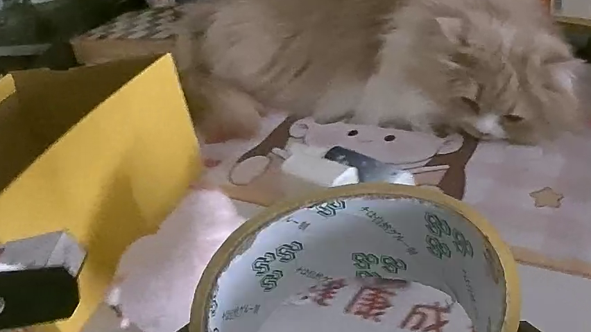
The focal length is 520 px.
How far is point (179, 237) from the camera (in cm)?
27.9
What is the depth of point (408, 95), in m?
0.460
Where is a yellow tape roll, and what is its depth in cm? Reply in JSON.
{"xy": [298, 242], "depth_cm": 14.8}
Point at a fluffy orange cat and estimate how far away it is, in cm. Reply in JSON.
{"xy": [383, 43], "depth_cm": 47.7}
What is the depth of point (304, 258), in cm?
15.2
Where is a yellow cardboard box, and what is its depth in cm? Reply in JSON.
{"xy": [93, 152], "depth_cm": 32.7}
